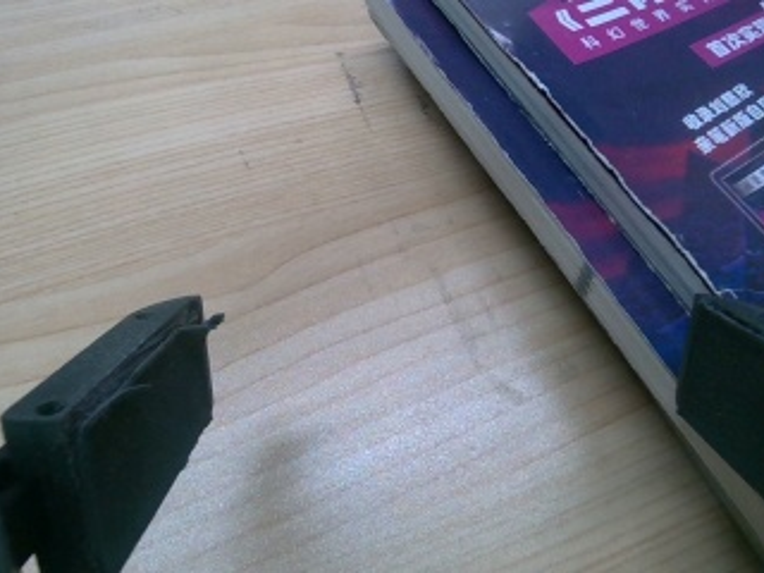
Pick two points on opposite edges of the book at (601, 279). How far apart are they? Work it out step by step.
True size ≈ 1.5 cm
Opposite edges: (582, 294), (638, 254)
Size in the image = √((638 - 582)² + (294 - 254)²) = 69 px
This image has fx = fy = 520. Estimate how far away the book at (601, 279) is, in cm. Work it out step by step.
Depth = focal length × true size / size in the image = 520 × 1.5 / 69 = 11.3 cm
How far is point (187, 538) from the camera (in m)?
0.113
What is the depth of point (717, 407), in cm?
8.1
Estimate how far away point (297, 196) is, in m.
0.160
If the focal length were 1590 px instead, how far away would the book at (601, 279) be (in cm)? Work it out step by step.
Depth = focal length × true size / size in the image = 1590 × 1.5 / 69 = 34.6 cm
